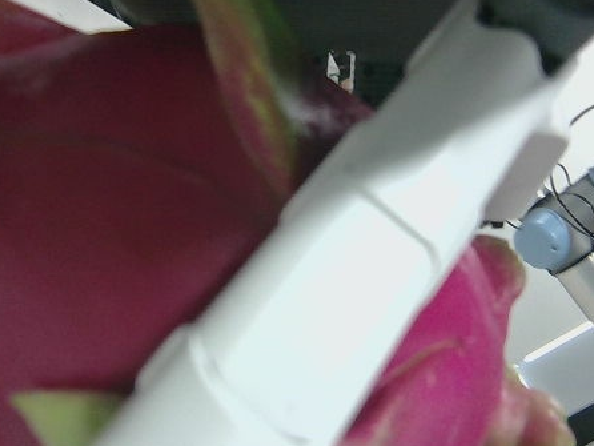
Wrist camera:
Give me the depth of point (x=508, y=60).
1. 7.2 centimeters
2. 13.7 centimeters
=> 1. 7.2 centimeters
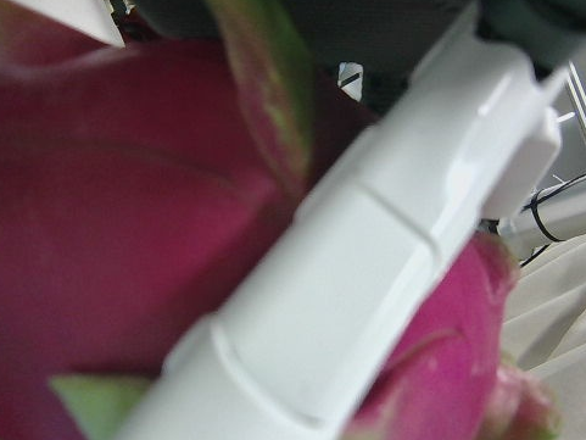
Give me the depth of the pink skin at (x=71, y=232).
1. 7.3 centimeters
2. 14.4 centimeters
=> 1. 7.3 centimeters
